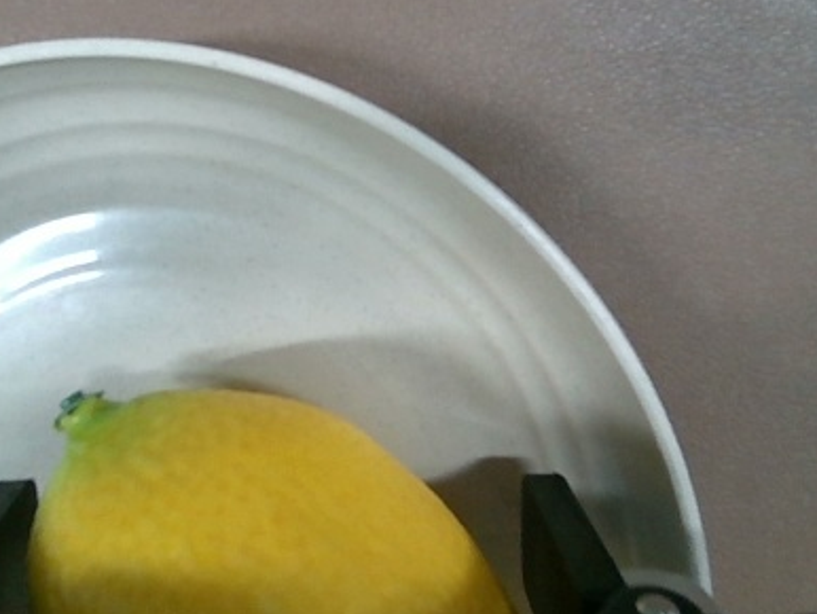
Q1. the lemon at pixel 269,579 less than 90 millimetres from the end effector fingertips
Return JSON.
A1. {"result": true}

